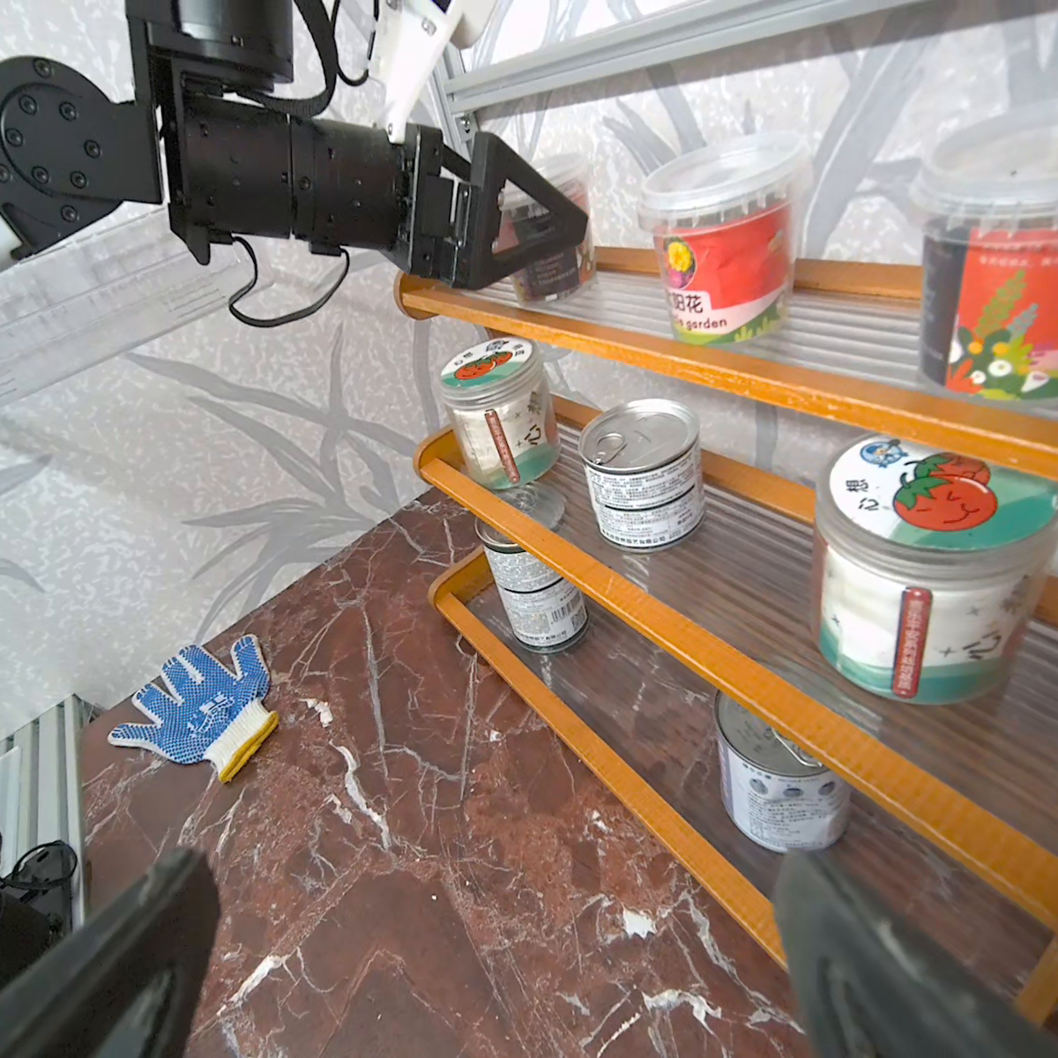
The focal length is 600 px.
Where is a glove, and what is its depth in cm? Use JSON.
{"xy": [209, 718], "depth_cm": 61.8}
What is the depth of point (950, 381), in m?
0.20
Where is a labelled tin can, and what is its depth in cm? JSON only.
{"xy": [786, 795], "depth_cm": 33.1}
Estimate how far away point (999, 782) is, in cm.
23.9
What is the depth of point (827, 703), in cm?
28.3
